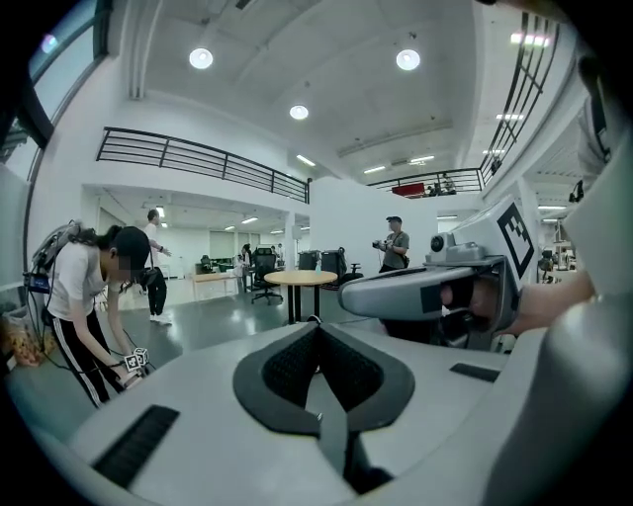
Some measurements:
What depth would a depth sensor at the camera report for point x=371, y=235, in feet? 13.4 feet
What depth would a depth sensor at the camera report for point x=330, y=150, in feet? 19.6 feet
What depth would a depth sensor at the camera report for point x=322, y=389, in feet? 3.1 feet
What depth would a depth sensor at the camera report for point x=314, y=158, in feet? 18.7 feet
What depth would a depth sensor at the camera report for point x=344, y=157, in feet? 20.8 feet
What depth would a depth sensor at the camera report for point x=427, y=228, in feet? 10.8 feet
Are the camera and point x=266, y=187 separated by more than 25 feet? No
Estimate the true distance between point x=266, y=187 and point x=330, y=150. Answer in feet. 12.2 feet
